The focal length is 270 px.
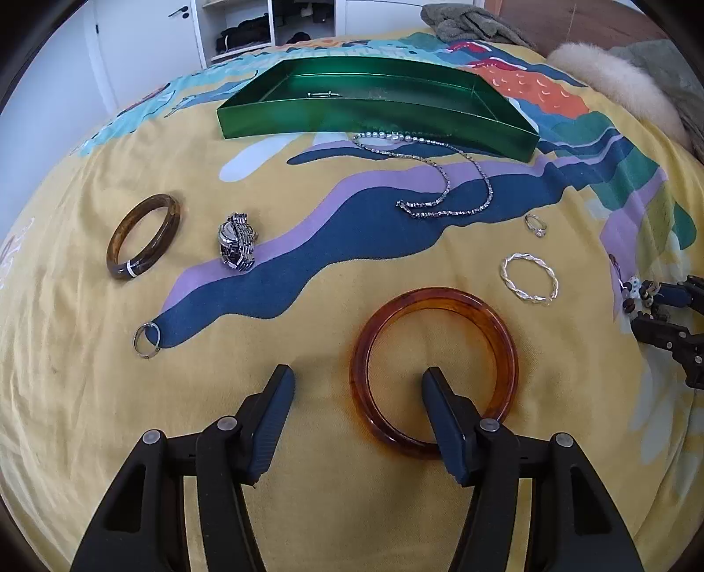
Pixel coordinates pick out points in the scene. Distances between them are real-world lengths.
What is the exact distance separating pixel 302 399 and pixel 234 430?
0.132ft

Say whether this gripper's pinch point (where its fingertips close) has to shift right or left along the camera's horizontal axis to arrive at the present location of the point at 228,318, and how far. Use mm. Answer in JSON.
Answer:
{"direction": "left", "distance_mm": 63}

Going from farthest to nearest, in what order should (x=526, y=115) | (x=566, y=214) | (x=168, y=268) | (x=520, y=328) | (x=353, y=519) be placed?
1. (x=526, y=115)
2. (x=566, y=214)
3. (x=168, y=268)
4. (x=520, y=328)
5. (x=353, y=519)

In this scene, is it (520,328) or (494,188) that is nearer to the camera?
(520,328)

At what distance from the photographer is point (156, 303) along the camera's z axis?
12.7 centimetres

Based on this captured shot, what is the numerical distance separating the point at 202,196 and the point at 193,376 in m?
0.132

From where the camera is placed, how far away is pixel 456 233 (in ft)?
0.480

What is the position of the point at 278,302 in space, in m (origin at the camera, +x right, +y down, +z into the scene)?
(-0.038, 0.001, 0.125)

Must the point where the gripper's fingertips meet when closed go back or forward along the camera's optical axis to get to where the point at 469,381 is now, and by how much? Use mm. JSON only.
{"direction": "back", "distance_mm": 22}

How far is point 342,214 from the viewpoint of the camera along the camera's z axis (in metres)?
0.145

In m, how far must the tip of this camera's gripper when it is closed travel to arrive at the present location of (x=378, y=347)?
0.022

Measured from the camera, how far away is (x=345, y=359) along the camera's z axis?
0.370 feet

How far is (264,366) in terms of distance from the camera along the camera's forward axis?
112 mm

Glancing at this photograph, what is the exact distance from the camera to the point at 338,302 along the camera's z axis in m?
0.123

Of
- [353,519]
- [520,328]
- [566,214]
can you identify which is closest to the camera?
[353,519]

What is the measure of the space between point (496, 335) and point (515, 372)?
20mm

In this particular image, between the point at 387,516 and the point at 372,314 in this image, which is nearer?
the point at 387,516

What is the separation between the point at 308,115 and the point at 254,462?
0.243 m

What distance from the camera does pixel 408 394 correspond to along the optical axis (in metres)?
0.107

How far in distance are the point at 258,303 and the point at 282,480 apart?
82 millimetres

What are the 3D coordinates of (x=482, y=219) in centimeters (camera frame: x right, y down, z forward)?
(7.9, -5.2, 15.6)

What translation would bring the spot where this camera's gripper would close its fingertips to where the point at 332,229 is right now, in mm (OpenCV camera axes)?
(-14, -72, 11)

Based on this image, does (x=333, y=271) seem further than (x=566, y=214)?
No

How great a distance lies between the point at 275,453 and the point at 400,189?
6.24 inches

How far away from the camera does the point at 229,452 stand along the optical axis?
2.45 inches

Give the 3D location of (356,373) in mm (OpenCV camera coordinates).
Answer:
(-1, 30, 107)

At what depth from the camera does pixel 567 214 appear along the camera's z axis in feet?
0.540
